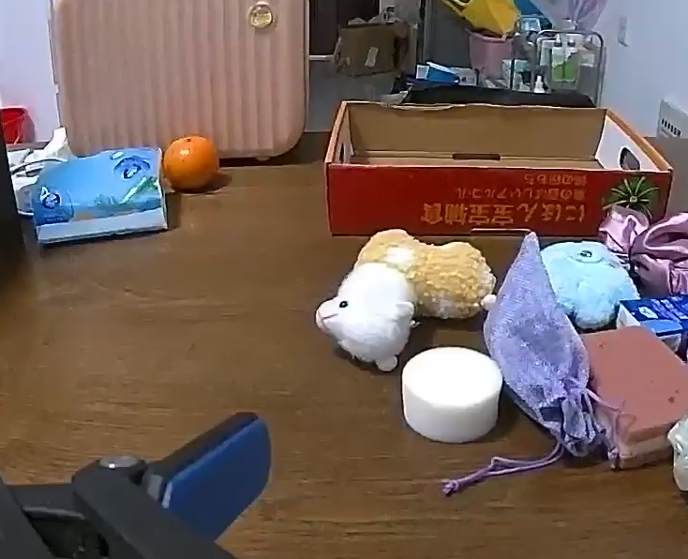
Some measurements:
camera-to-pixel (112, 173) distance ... 671 mm.
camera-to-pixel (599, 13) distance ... 2270 mm.
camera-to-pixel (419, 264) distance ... 506 mm.
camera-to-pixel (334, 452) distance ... 411 mm.
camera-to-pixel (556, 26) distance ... 2542 mm.
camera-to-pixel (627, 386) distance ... 396 mm.
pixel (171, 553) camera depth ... 77 mm.
